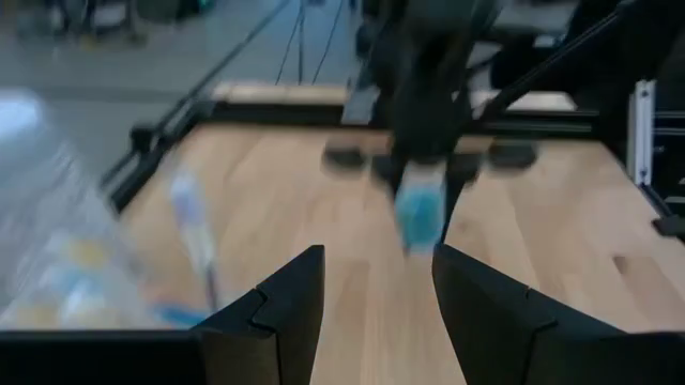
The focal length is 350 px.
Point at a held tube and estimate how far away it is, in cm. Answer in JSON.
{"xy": [421, 209], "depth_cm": 28.3}
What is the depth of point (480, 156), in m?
0.298
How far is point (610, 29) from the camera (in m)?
0.492
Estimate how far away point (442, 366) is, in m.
0.314
